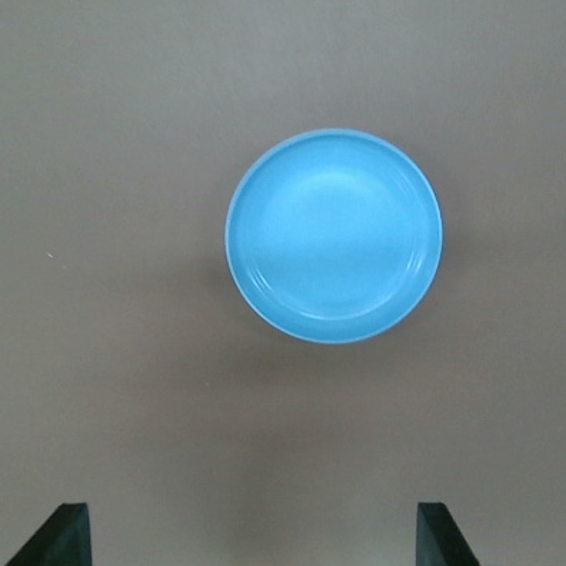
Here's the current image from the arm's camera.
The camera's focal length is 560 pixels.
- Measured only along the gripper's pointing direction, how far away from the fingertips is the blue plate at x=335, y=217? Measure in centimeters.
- Close to 36.7cm.
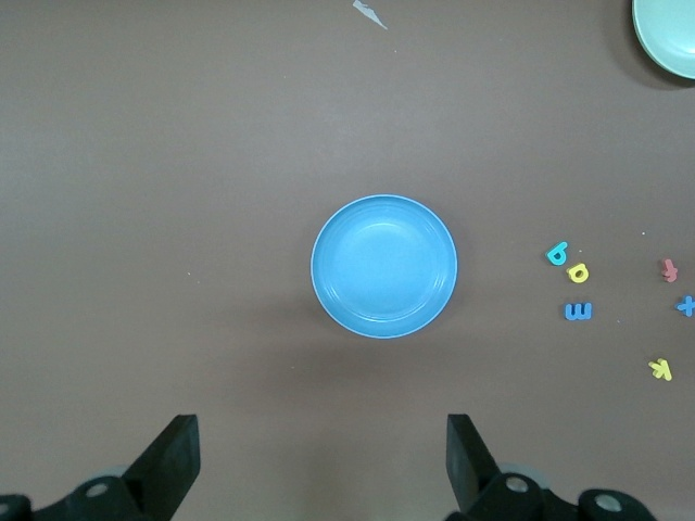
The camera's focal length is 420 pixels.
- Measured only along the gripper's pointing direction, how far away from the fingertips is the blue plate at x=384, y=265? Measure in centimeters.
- Close to 42.8cm.
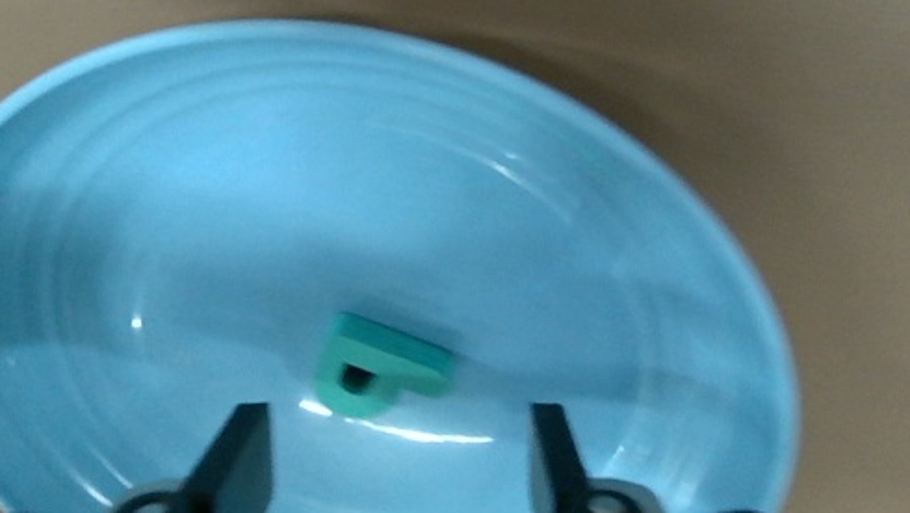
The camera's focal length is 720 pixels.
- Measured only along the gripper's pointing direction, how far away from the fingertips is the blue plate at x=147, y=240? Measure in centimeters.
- Close to 1.2cm.
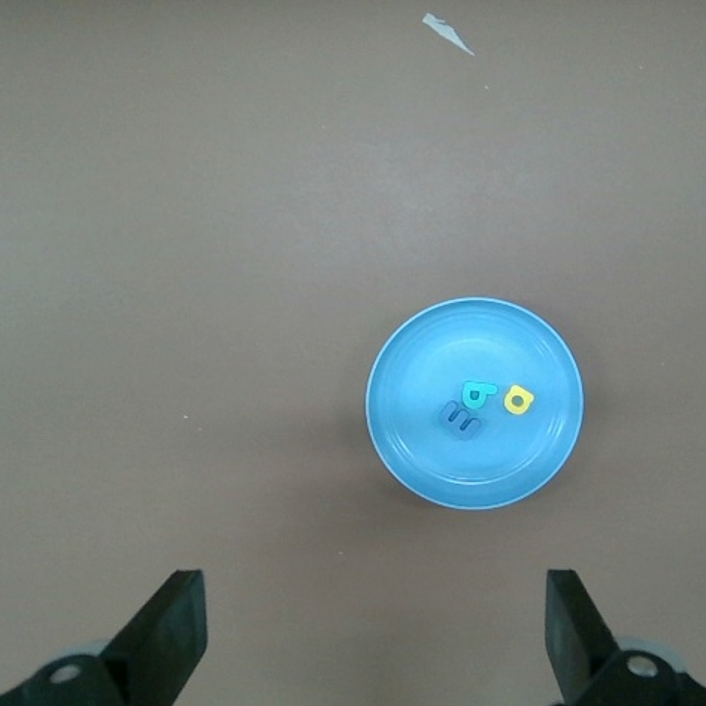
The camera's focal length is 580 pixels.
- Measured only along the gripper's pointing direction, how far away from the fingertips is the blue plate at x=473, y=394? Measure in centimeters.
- Close to 38.2cm.
